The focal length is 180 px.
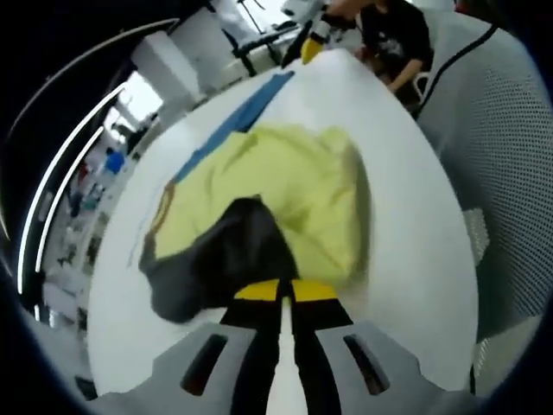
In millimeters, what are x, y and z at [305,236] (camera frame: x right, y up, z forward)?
(17, -27, 145)

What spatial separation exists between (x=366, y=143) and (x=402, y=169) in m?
0.054

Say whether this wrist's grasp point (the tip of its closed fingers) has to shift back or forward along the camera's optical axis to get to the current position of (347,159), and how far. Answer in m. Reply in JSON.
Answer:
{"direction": "forward", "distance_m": 0.032}

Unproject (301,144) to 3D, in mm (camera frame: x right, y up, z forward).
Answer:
(19, 64, 195)

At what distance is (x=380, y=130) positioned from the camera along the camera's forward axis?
7.56 inches

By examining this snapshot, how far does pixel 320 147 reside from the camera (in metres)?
0.170

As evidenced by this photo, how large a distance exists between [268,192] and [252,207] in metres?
0.059

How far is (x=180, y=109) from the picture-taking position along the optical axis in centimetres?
209.2

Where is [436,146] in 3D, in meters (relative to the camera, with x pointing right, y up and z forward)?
(0.173, 0.064, 0.146)

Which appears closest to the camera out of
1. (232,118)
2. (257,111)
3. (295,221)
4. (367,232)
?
(367,232)

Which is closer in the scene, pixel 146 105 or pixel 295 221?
pixel 295 221

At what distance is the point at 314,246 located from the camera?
0.132m

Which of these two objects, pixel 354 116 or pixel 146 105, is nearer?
pixel 354 116

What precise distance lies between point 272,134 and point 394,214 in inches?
7.43

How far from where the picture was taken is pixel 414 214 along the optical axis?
0.422 ft

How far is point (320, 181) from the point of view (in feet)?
0.535

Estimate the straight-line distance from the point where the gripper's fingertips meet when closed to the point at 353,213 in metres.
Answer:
0.070

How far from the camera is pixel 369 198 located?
156mm

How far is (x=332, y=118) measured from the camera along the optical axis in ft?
0.792

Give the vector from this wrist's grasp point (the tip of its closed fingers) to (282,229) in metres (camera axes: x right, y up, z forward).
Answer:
(0.001, 0.030, 0.016)

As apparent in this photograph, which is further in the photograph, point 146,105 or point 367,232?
point 146,105

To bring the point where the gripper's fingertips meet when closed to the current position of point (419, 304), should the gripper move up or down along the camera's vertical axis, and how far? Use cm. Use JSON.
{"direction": "down", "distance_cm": 2.5}

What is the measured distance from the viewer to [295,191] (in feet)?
0.628

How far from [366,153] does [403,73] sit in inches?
26.83

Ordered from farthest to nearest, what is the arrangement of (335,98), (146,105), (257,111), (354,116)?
(146,105) > (257,111) > (335,98) > (354,116)

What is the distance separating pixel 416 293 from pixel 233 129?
39.4 cm

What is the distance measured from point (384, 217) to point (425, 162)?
81 mm
